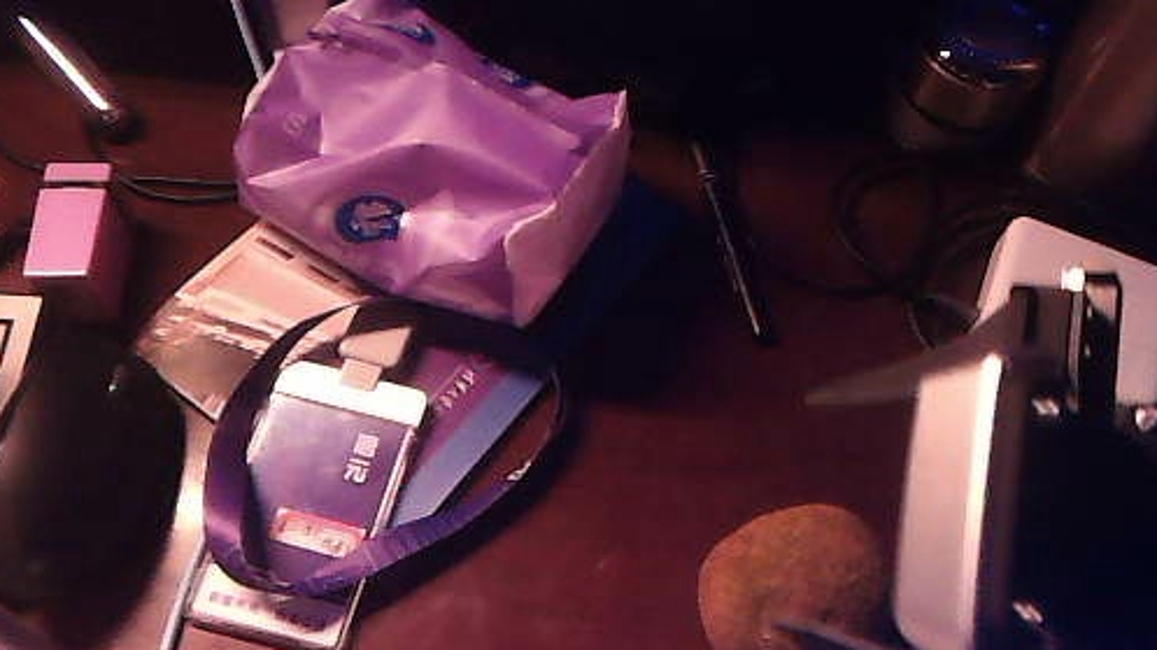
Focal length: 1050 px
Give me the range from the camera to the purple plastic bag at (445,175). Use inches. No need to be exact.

16 inches

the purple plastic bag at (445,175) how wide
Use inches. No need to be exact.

6 inches

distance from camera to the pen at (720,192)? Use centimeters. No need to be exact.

51 centimeters

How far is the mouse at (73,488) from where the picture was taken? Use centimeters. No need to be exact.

37 centimeters

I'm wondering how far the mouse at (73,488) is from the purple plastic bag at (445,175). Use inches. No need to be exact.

7 inches

